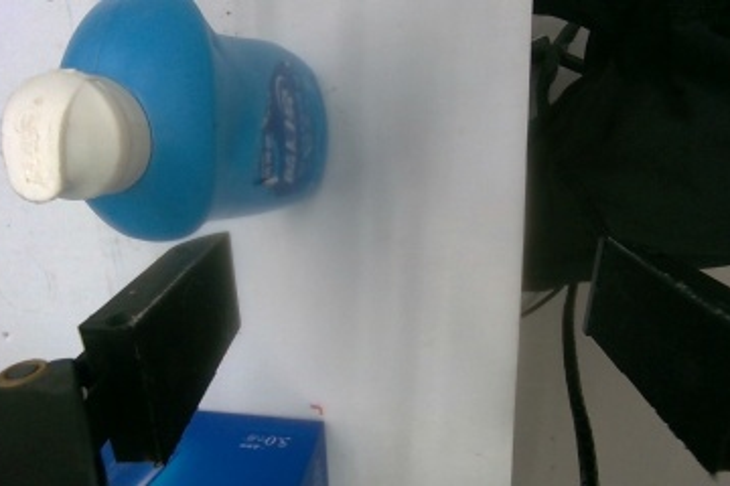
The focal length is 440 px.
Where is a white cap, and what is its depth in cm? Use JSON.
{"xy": [76, 126], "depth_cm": 10.7}
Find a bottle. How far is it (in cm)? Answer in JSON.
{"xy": [169, 130], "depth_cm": 13.0}
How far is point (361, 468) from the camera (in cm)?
34.7
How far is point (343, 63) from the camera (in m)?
0.279
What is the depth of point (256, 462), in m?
0.301
